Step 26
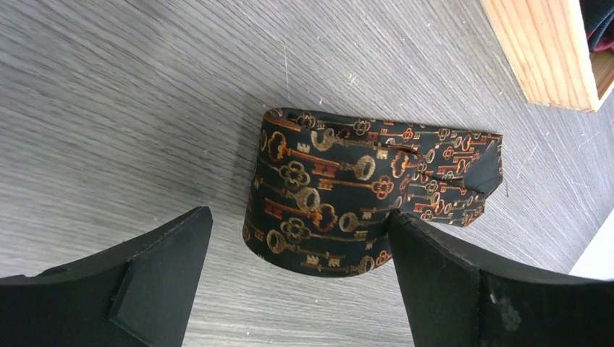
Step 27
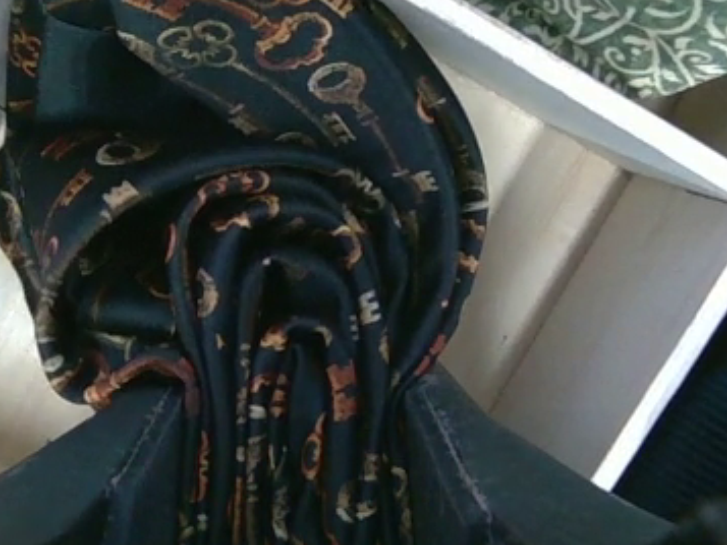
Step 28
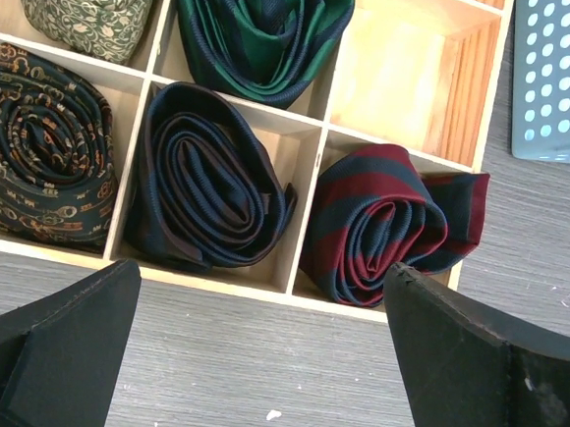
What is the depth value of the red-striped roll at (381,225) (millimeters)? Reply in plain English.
248 mm from the camera.

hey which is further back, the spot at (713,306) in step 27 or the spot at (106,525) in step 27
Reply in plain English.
My answer is the spot at (713,306) in step 27.

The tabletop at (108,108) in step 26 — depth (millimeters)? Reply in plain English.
122 mm from the camera.

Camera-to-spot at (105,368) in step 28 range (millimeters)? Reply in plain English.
The spot at (105,368) in step 28 sits about 117 mm away.

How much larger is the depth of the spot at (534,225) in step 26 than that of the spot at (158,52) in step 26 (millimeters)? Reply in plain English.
Approximately 262 mm.

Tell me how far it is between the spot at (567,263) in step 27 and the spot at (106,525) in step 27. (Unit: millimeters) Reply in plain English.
roughly 111 mm

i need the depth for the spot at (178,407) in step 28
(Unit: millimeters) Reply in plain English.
Close to 287 mm.

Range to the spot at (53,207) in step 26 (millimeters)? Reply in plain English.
124 mm or so.

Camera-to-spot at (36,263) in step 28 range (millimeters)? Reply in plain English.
About 266 mm.

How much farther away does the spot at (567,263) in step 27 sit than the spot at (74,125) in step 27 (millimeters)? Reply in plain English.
47 mm more distance.

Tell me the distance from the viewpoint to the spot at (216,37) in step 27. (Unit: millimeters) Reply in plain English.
Looks like 111 mm.

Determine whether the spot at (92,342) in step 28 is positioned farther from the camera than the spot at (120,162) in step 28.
No

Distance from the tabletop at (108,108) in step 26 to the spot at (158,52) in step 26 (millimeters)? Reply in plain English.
I'd say 30 mm.

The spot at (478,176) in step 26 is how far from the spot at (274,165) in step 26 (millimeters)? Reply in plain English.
Roughly 214 mm in a straight line.

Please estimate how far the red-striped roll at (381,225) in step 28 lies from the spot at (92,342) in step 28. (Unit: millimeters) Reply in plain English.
The distance is about 177 mm.

